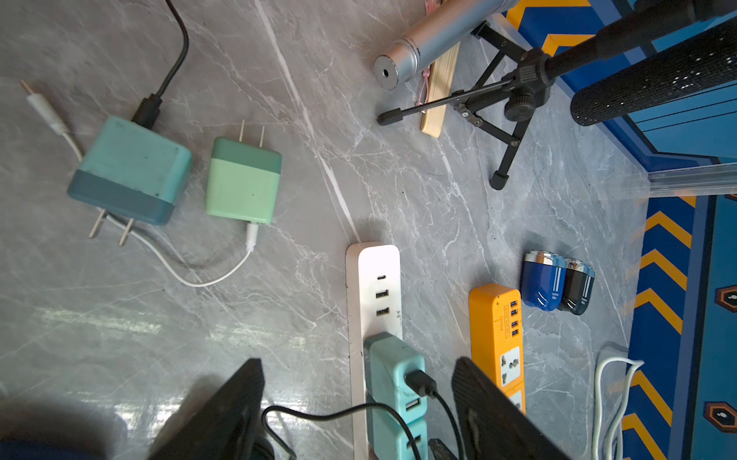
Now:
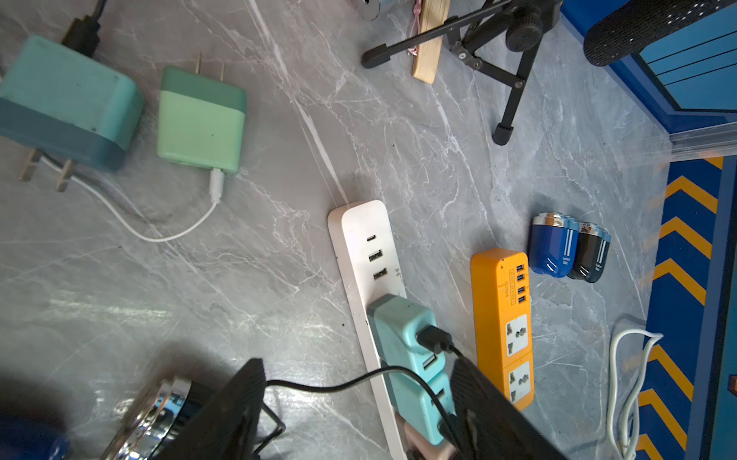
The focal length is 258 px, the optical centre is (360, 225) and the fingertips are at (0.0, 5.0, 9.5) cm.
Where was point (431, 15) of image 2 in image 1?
[438, 78]
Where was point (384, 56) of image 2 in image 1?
[398, 117]
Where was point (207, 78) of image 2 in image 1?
[250, 146]
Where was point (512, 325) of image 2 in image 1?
[506, 357]
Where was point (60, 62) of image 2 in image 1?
[133, 138]
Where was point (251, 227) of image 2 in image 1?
[276, 269]
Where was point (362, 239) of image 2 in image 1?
[373, 278]
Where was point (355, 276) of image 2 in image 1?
[360, 313]
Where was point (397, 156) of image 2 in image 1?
[406, 202]
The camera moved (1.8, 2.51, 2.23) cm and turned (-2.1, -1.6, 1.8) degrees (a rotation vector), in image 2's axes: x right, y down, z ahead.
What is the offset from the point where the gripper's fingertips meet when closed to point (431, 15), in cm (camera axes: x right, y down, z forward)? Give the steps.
Match in image 1: (438, 78)
Lens distortion: small
Corrected for the turn = (438, 78) rotated by (2.1, 1.6, -1.8) degrees = (443, 61)
Parallax in y = 61 - 15 = 46 px
Pixels from centre = 61 - 225 = -164 px
Depth = (focal length * move down - pixels from centre * move ahead) / parallax = (258 * 2.51 - (-164) * 2.23) / 46 = (647.58 - (-365.72)) / 46 = 1013.3 / 46 = 22.0 cm
Right of the camera: about 6.1 cm
Down from the camera: about -16.9 cm
From the fingertips = (right, down, depth) - fingertips = (6.1, -16.9, 22.0) - (0.0, 5.0, 9.5) = (6.1, -21.9, 12.5) cm
Would closing now pinch that exact spot? no
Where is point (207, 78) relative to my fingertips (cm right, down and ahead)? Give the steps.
Match in image 1: (250, 146)
Lens distortion: small
Corrected for the turn = (250, 146) rotated by (2.1, 1.6, -1.8) degrees = (255, 140)
Parallax in y = 140 - 78 = 62 px
Pixels from centre = 140 - 225 = -85 px
Depth = (focal length * move down - pixels from centre * move ahead) / parallax = (258 * 2.51 - (-85) * 2.23) / 62 = (647.58 - (-189.55)) / 62 = 837.13 / 62 = 13.5 cm
Right of the camera: about -8.0 cm
Down from the camera: about -7.2 cm
From the fingertips = (right, down, depth) - fingertips = (-8.0, -7.2, 13.5) - (0.0, 5.0, 9.5) = (-8.0, -12.2, 4.0) cm
Would closing now pinch that exact spot? no
